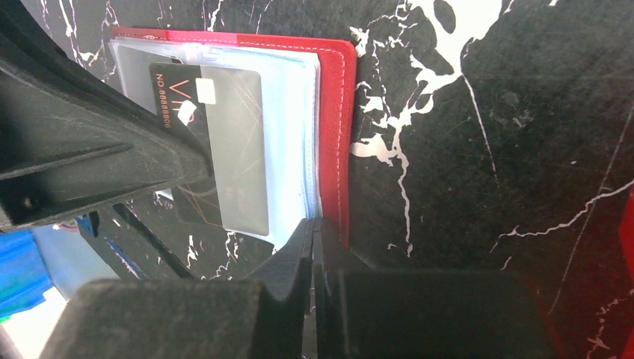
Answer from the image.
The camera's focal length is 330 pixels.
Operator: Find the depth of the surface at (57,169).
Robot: 140mm
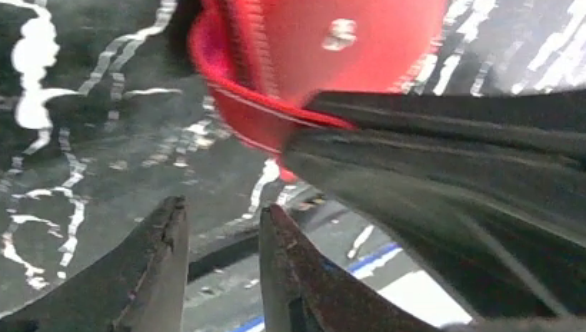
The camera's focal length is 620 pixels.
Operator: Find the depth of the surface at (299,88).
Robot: 159mm
